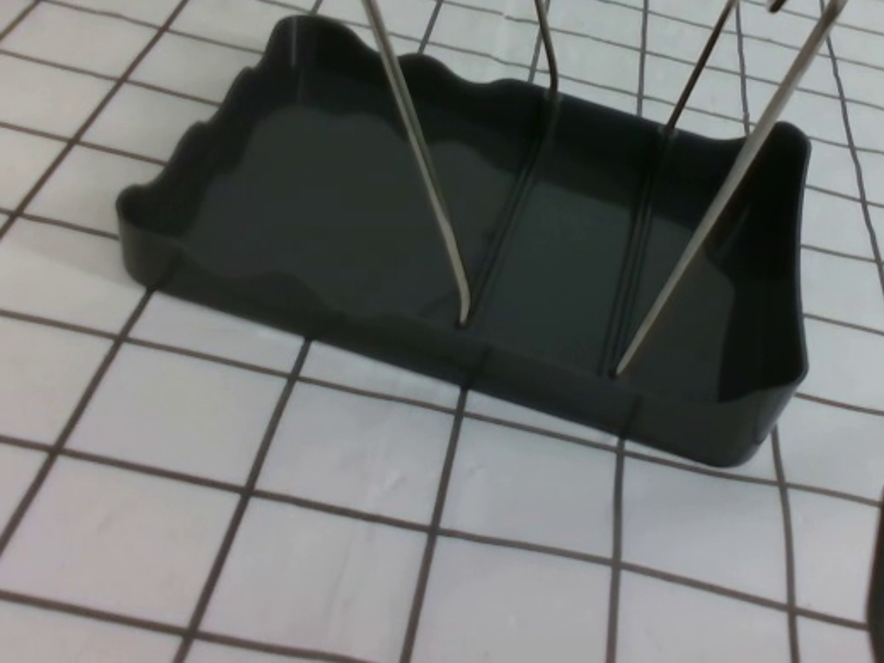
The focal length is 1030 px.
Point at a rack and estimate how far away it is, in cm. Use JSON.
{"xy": [339, 184], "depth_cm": 36.6}
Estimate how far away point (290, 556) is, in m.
0.26
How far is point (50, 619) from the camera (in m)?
0.24
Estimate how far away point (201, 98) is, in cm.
38.7
